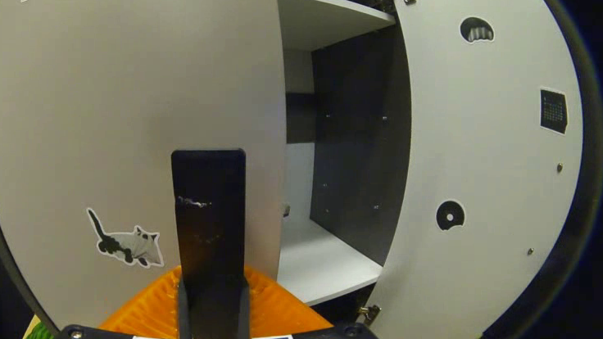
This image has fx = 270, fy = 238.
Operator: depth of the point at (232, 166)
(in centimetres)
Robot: 10.0 centimeters.
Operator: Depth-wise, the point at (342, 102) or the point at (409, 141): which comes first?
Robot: The point at (409, 141).
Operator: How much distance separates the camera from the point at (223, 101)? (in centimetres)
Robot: 14.6 centimeters.
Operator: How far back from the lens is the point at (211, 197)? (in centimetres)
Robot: 10.1 centimeters.
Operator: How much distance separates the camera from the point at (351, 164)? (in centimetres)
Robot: 49.2 centimeters.
